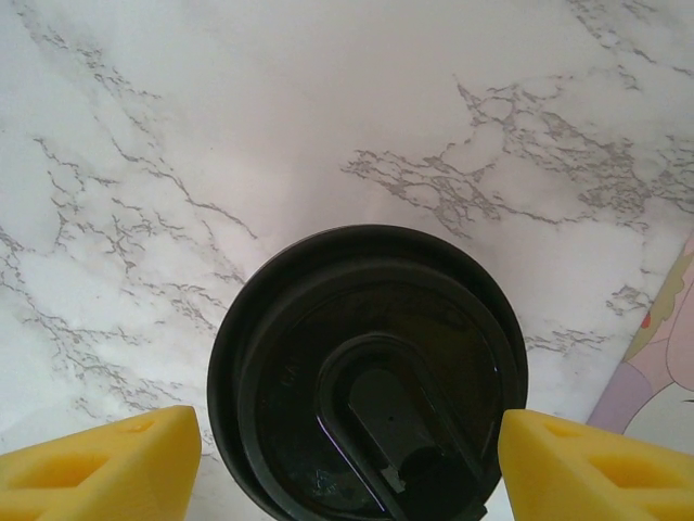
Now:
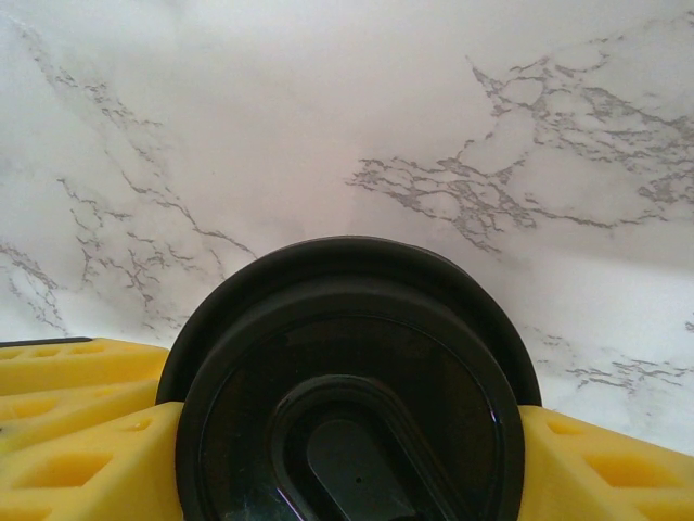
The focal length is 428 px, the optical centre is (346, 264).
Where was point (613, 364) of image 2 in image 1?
[553, 333]
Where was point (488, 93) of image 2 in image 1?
[469, 107]
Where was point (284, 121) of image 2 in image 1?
[287, 108]
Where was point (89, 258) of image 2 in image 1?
[65, 222]
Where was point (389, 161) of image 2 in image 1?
[382, 154]
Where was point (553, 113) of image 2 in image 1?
[519, 129]
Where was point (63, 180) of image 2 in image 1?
[41, 141]
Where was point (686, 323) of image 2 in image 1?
[607, 302]
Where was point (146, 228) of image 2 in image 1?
[135, 196]
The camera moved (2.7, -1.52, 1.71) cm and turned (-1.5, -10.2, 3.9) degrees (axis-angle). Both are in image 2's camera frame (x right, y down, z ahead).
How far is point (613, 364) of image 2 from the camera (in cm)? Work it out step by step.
In image 1: (553, 333)
Lens distortion: small
Corrected for the turn = (553, 333) rotated by (1.5, 10.2, -3.9) degrees = (661, 310)
Shift in y = 310 - 364 = -54 px
Pixels from centre = 310 - 264 = 46 px
Depth = (focal length * move down - pixels from centre * move ahead) / shift = (428 * (-1.52) - 46 * 1.71) / (-54) = (-650.56 - 78.66) / (-54) = -729.22 / (-54) = 13.5 cm
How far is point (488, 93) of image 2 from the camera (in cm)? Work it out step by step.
In image 1: (469, 107)
Lens distortion: small
Corrected for the turn = (469, 107) rotated by (1.5, 10.2, -3.9) degrees = (546, 71)
Shift in x = 546 - 488 = 58 px
Pixels from centre = 546 - 346 = 200 px
Depth = (focal length * move right - pixels from centre * move ahead) / shift = (428 * 2.7 - 200 * 1.71) / 58 = (1155.6 - 342) / 58 = 813.6 / 58 = 14.0 cm
